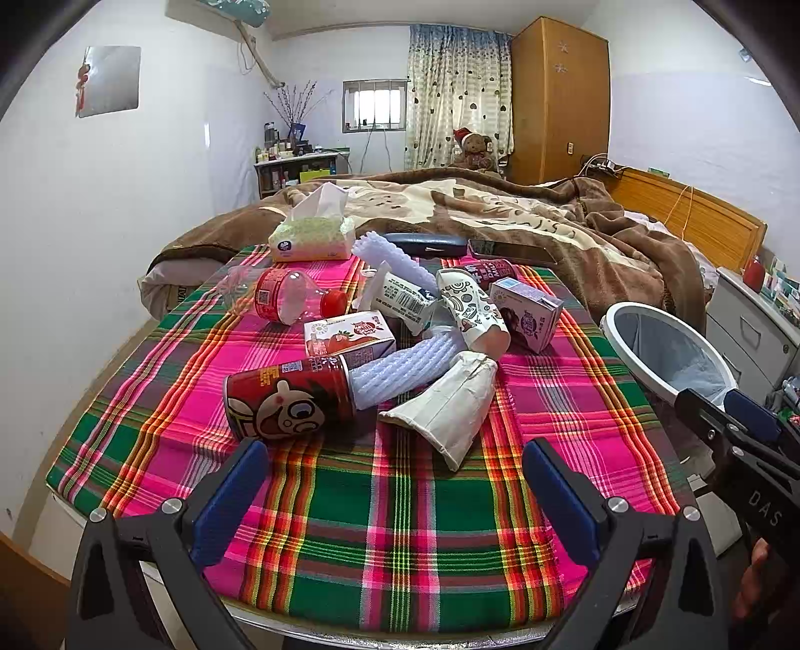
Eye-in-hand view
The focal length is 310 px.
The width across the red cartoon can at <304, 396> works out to 5 centimetres.
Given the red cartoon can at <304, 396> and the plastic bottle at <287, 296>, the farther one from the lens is the plastic bottle.
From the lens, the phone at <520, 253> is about 50 centimetres away.
